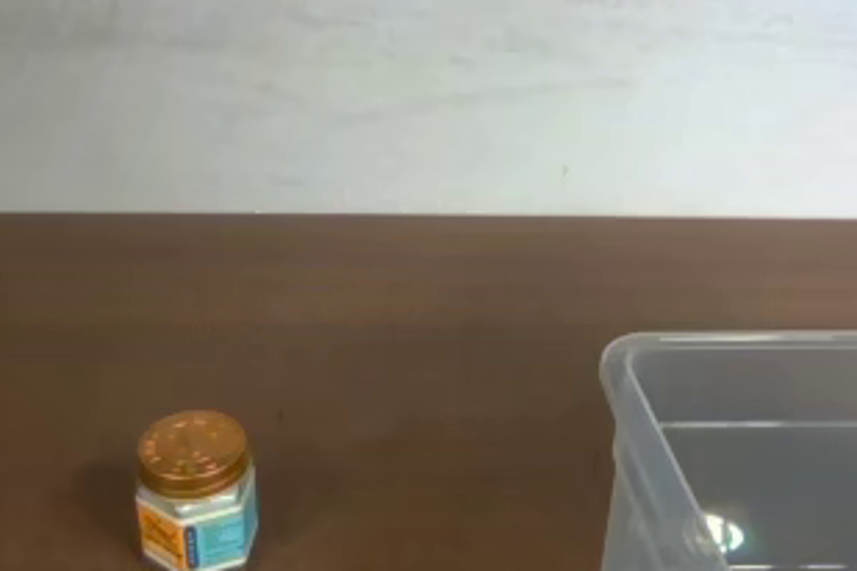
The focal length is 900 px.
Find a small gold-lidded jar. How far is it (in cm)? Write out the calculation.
Pixel: (198, 472)
Edge pixels: (137, 494), (256, 494)
Size in pixels = 256 − 137 = 119 px
Real size ≈ 4.3 cm
Distance from the camera = focal length × real size / size in pixels = 900 × 4.3 / 119 = 32.5 cm
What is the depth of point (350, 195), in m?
0.635
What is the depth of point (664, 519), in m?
0.239
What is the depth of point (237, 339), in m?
0.488
